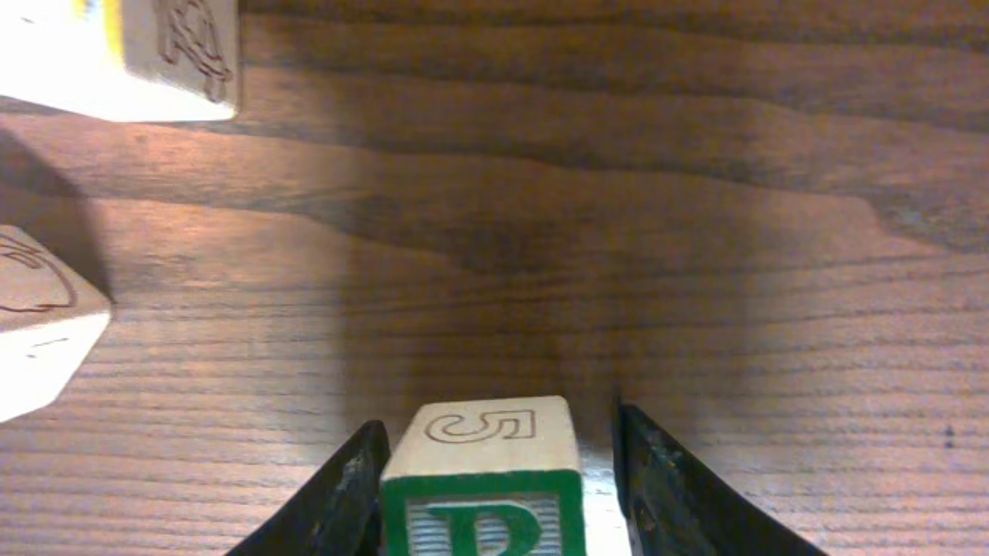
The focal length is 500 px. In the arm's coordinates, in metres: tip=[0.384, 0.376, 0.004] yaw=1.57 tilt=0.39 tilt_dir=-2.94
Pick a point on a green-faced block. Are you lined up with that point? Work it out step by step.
Green-faced block: at (482, 440)
Where the gripper would land: (488, 459)
Gap right in the image ≈ 0.000 m
Gap up in the image ≈ 0.008 m
Image right, in the arm's axes = (cos(yaw), sin(yaw)) = (cos(1.57), sin(1.57)) = (0.001, 1.000)
Image up, in the arm's axes = (-sin(yaw), cos(yaw)) = (-1.000, 0.001)
Move = gap right × image right + gap up × image up = 0.000 × (0.001, 1.000) + 0.008 × (-1.000, 0.001) = (-0.008, 0.000) m
New position = tip + move = (0.384, 0.376) + (-0.008, 0.000) = (0.376, 0.376) m
Distance to move = √((-0.008)² + 0.000²) = 0.008 m
Lined up (within 0.02 m)? 0.008 < 0.02, so yes
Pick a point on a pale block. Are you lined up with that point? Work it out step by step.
Pale block: at (125, 56)
Where the gripper would land: (488, 459)
Gap right in the image ≈ -0.051 m
Gap up in the image ≈ 0.067 m
Image right, in the arm's axes = (cos(yaw), sin(yaw)) = (cos(1.57), sin(1.57)) = (0.001, 1.000)
Image up, in the arm's axes = (-sin(yaw), cos(yaw)) = (-1.000, 0.001)
Move = gap right × image right + gap up × image up = -0.051 × (0.001, 1.000) + 0.067 × (-1.000, 0.001) = (-0.067, -0.051) m
New position = tip + move = (0.384, 0.376) + (-0.067, -0.051) = (0.317, 0.325) m
Distance to move = √((-0.067)² + (-0.051)²) = 0.084 m
Lined up (within 0.02 m)? 0.084 ≥ 0.02, so no
